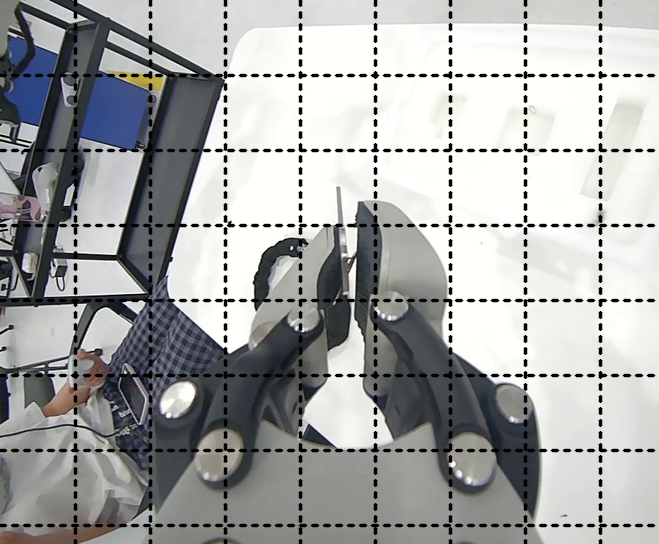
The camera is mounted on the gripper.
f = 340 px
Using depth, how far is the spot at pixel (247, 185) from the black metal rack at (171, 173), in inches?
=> 28.4 inches
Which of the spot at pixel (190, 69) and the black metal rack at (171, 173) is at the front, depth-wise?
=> the spot at pixel (190, 69)
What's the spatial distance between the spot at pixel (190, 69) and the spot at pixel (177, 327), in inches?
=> 29.4 inches
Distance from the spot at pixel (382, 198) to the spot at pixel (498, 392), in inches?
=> 16.0 inches
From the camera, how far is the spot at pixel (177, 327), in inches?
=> 30.1 inches
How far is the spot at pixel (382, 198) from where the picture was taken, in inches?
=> 18.1 inches
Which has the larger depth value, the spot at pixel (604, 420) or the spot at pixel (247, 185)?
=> the spot at pixel (247, 185)
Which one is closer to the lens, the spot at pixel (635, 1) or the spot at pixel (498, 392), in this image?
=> the spot at pixel (498, 392)
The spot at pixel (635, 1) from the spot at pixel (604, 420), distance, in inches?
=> 41.1 inches
